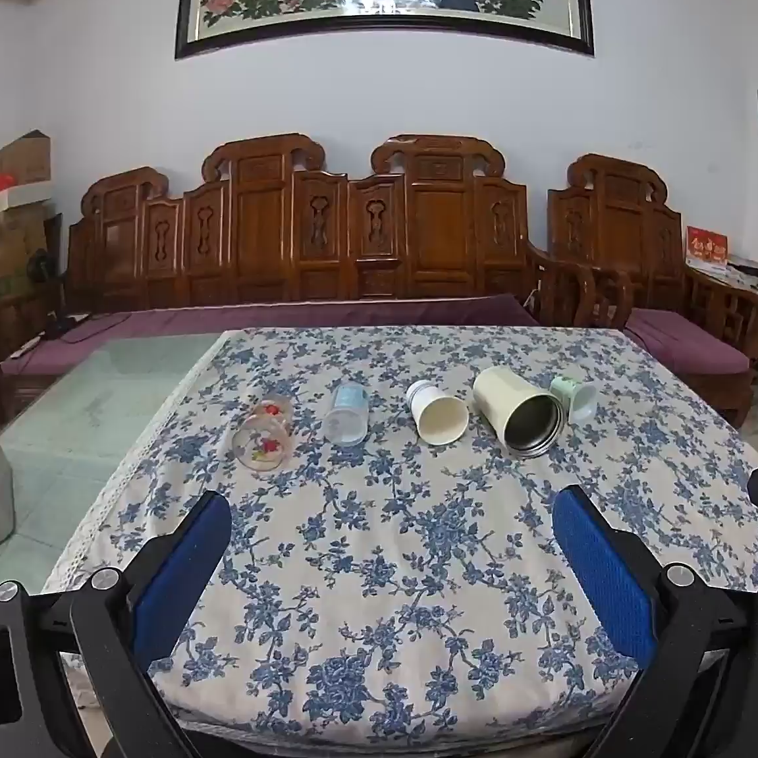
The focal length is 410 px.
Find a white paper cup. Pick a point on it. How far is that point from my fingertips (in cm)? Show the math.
Where the fingertips would meet: at (392, 484), depth ≈ 13.1 cm
White paper cup: at (443, 417), depth ≈ 52.4 cm
Forward = object depth - fingertip depth = 52.4 - 13.1 = 39.3 cm
Right of the fingertips ≈ 6.6 cm
Down from the fingertips ≈ 1.6 cm
Total distance = √(forward² + right² + down²) = √(39.3² + 6.6² + 1.6²) = 39.9 cm
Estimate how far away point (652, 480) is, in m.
0.444
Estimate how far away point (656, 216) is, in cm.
143.1
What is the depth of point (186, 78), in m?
1.232
